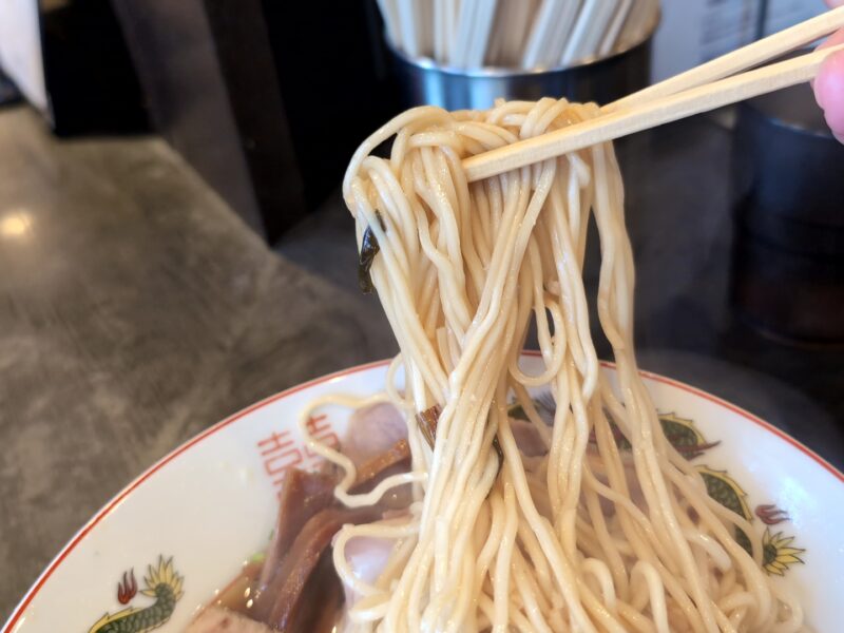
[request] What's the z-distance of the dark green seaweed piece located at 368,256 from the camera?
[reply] 10.7 inches
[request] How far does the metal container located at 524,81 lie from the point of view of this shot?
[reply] 14.3 inches
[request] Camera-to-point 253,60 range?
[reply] 16.3 inches
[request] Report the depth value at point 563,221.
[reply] 10.8 inches
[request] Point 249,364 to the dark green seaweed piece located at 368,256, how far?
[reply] 5.3 inches
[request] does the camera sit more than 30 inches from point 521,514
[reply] no
